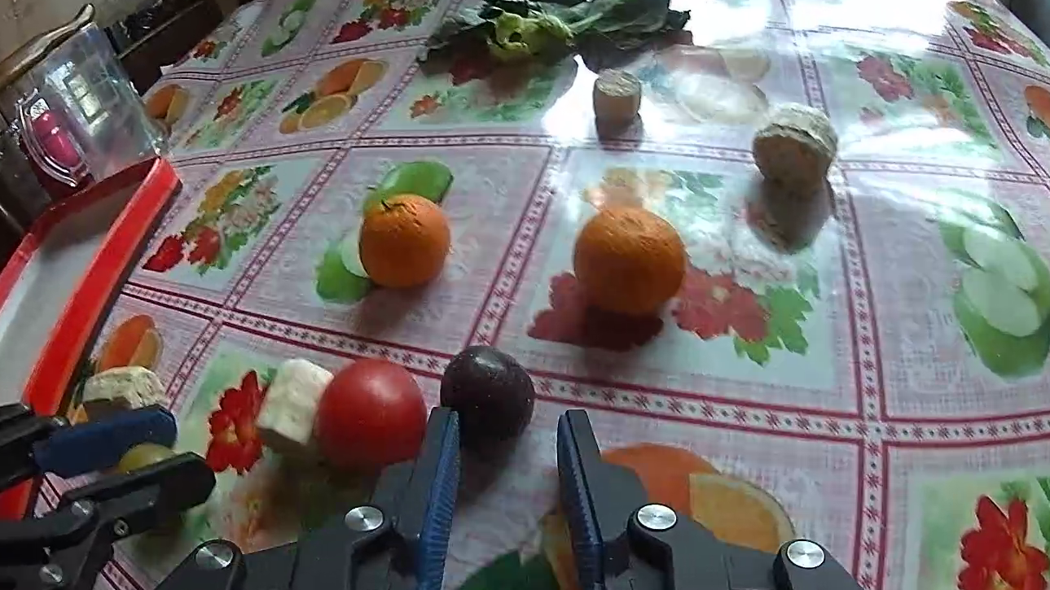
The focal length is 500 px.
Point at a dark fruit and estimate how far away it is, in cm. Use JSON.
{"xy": [485, 386], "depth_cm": 12.5}
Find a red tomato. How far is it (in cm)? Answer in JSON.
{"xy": [371, 415], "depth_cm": 12.3}
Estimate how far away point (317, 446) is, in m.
0.13
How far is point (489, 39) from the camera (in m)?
0.28
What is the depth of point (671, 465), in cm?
12.2
